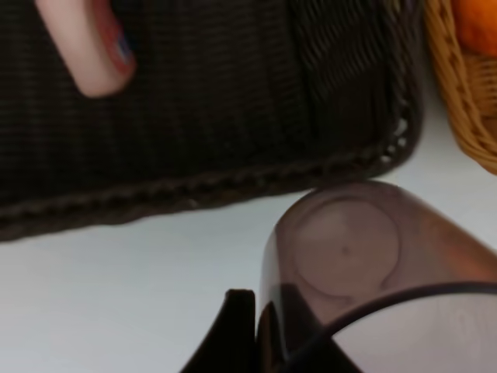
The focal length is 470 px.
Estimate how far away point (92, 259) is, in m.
0.318
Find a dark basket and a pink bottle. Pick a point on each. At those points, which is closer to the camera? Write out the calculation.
Dark basket: pixel (256, 97), depth ≈ 31.5 cm
Pink bottle: pixel (85, 30), depth ≈ 25.2 cm
Compare the depths: 25.2 < 31.5
Answer: pink bottle
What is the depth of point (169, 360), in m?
0.316
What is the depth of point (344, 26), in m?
0.276
